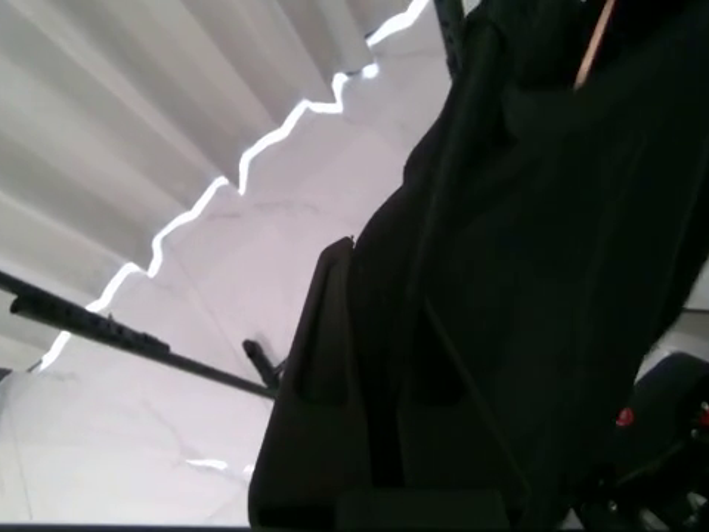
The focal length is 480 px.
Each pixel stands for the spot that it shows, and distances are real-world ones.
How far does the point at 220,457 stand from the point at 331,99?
110.7 centimetres

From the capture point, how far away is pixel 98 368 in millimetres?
1450

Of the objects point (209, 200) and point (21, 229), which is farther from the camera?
point (209, 200)

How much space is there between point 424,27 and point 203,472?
4.793 ft

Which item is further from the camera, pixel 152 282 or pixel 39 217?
pixel 152 282

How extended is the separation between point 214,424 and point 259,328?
278 millimetres

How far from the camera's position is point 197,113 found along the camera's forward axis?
136.5 centimetres

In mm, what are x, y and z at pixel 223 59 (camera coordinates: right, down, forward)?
(-363, -570, 1302)

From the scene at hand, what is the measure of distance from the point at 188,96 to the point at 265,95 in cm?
24.8

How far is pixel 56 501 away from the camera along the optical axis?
4.256 feet

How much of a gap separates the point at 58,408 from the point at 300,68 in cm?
130.3

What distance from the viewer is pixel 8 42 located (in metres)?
0.974

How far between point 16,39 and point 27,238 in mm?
535

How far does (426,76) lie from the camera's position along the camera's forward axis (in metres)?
1.474

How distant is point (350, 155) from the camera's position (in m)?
1.450

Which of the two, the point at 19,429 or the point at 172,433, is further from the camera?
the point at 19,429

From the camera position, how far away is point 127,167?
1.338 metres

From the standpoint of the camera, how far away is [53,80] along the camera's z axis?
107.7 centimetres

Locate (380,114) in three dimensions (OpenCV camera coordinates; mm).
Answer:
(75, -460, 1473)

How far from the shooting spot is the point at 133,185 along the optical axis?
4.549 ft

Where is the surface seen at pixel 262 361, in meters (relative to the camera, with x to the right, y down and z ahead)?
(-0.245, 0.252, 1.249)
